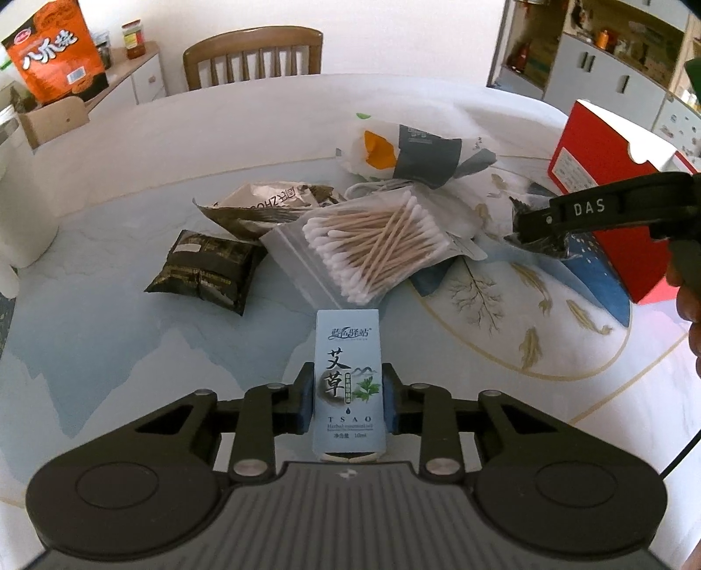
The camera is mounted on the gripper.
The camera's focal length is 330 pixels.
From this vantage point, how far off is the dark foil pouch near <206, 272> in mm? ~178 millimeters
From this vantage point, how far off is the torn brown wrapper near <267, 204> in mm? ~197 millimeters
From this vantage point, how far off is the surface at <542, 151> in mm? ~365 millimeters
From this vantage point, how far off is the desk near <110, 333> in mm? ~174 millimeters
